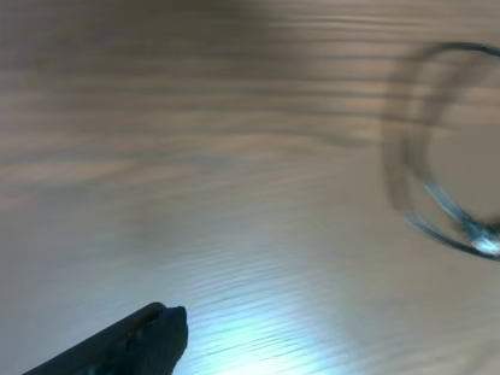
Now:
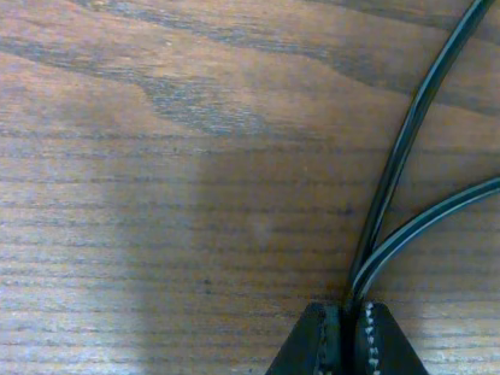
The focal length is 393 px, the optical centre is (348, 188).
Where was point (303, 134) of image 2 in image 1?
[379, 144]
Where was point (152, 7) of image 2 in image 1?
[327, 111]
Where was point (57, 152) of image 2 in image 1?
[307, 164]
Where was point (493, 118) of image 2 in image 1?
[431, 128]
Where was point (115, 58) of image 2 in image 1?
[319, 130]
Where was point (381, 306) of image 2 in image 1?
on the gripper
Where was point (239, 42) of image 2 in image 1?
[355, 118]
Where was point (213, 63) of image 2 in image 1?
[348, 126]
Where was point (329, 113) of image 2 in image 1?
[385, 136]
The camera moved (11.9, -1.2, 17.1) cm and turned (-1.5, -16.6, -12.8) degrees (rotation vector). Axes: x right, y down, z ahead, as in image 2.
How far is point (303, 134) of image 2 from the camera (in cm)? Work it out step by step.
In image 1: (379, 144)
Lens distortion: small
Without the rotation = (379, 144) rotated by (1.5, 16.6, 12.8) degrees = (510, 152)
Disparity in x = 510 - 303 = 207 px
Pixels from centre = 510 - 348 = 162 px
Depth = (focal length * move right - pixels from centre * move ahead) / disparity = (393 * 11.9 - 162 * 17.1) / 207 = (4676.7 - 2770.2) / 207 = 1906.5 / 207 = 9.2 cm
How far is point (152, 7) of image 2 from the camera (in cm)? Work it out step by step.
In image 1: (327, 111)
Lens distortion: small
Without the rotation = (327, 111) rotated by (1.5, 16.6, 12.8) degrees = (462, 108)
Disparity in x = 462 - 152 = 310 px
Pixels from centre = 462 - 348 = 114 px
Depth = (focal length * move right - pixels from centre * move ahead) / disparity = (393 * 11.9 - 114 * 17.1) / 310 = (4676.7 - 1949.4) / 310 = 2727.3 / 310 = 8.8 cm
